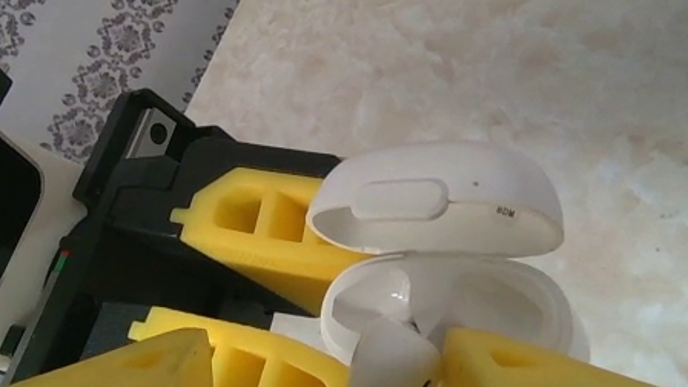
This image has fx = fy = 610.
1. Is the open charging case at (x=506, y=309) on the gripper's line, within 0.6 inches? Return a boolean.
False
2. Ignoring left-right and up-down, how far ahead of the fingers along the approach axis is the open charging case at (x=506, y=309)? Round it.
About 1 centimetre
